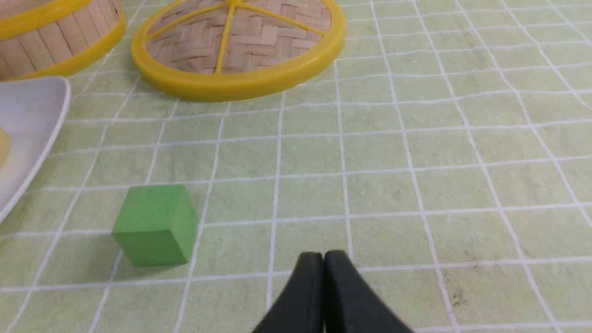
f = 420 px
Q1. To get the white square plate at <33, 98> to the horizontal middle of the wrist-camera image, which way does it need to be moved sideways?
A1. right

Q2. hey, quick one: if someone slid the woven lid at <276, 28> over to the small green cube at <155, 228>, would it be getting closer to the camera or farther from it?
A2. closer

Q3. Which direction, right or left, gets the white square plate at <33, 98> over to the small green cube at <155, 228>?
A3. right

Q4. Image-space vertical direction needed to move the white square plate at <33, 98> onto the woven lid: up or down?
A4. up

